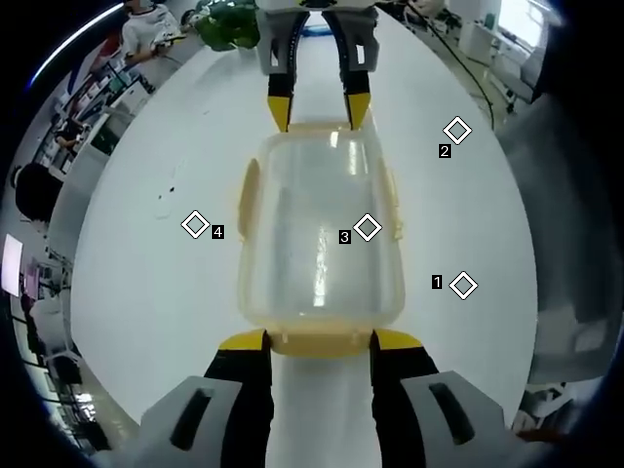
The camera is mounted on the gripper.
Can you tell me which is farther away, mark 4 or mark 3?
Mark 4.
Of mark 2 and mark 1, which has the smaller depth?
Mark 1.
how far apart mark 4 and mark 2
~43.9 cm.
